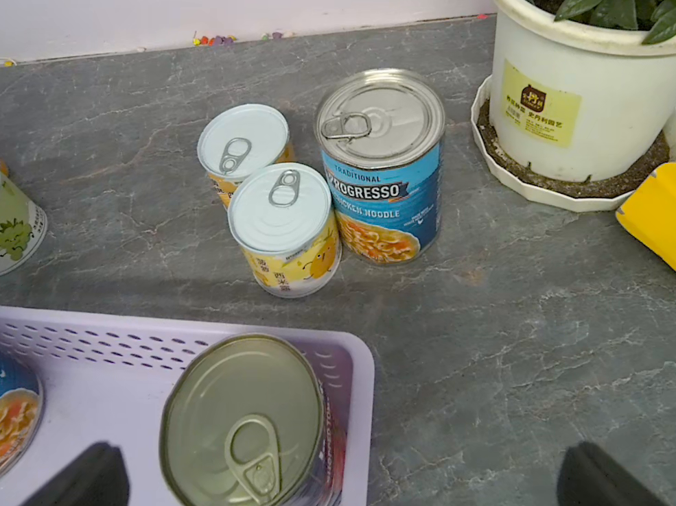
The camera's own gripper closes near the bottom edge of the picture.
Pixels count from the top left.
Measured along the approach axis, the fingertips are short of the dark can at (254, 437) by 7.4 cm.
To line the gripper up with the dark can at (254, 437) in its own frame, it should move 3.7 cm to the left and 8.3 cm down.
